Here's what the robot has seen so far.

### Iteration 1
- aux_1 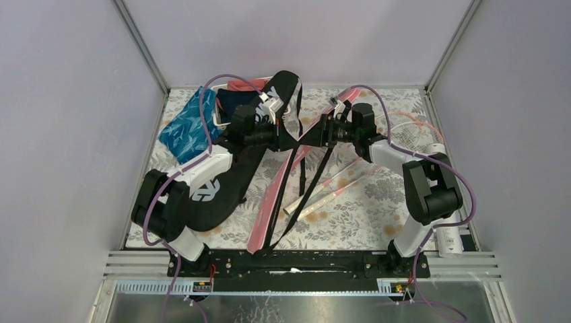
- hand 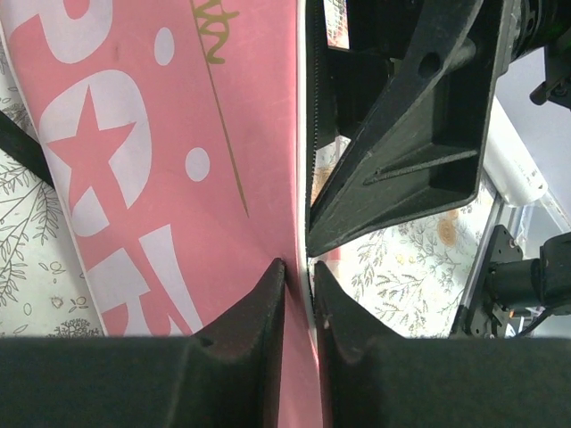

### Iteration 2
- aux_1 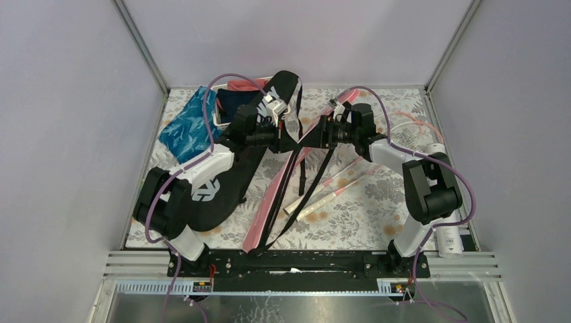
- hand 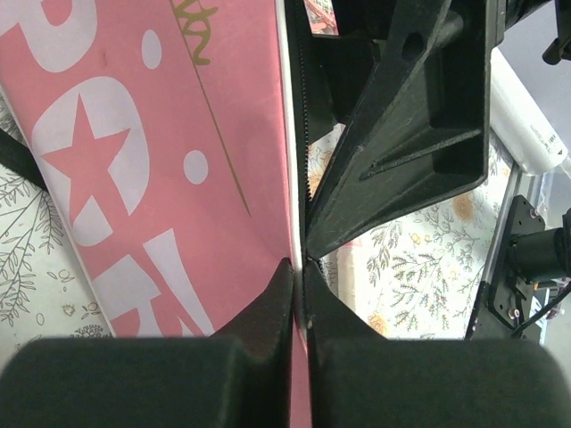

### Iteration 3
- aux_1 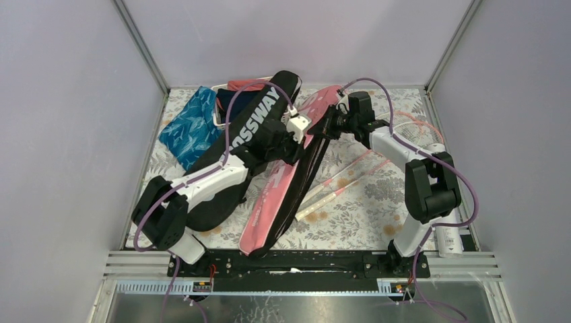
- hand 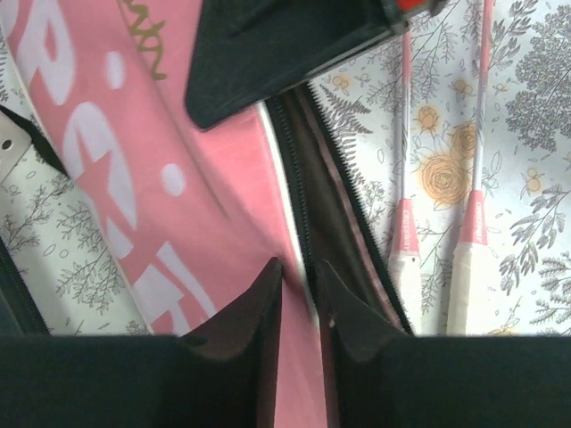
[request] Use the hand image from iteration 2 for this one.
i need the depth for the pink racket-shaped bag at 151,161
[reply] 20 centimeters
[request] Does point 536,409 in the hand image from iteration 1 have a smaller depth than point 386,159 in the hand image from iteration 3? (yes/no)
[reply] Yes
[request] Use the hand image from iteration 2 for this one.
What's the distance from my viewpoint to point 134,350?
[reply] 3 centimeters
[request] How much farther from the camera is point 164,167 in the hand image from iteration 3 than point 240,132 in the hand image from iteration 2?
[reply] 2 centimeters
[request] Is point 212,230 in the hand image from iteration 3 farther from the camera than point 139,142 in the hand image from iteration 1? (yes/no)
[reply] No
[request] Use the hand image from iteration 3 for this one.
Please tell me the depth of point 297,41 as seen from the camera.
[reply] 12 centimeters
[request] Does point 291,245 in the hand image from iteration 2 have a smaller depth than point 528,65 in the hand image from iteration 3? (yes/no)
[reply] Yes
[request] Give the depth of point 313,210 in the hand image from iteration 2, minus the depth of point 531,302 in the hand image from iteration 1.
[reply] -33 centimeters
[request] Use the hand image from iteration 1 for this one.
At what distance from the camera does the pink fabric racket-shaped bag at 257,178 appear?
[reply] 15 centimeters
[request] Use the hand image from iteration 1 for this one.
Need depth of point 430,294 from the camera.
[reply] 46 centimeters
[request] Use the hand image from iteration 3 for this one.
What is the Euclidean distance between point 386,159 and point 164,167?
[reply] 20 centimeters
